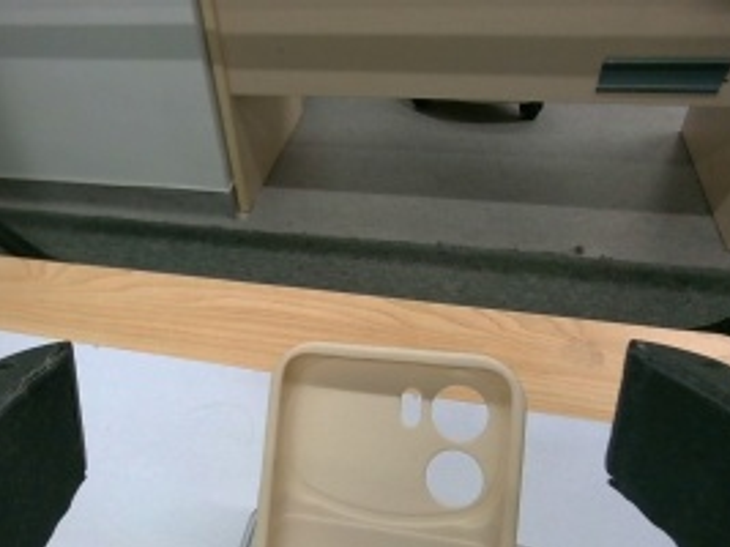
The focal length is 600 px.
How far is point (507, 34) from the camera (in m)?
1.12
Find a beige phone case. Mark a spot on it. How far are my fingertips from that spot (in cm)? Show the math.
Where the fingertips would meet: at (340, 361), depth ≈ 11.2 cm
Beige phone case: at (389, 493), depth ≈ 19.5 cm
Ahead = object depth - fingertip depth = 19.5 - 11.2 = 8.3 cm
Right of the fingertips ≈ 2.3 cm
Down from the fingertips ≈ 4.8 cm
Total distance = √(ahead² + right² + down²) = √(8.3² + 2.3² + 4.8²) = 9.9 cm
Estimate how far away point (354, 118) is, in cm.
192.8
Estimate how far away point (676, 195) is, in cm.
147.5
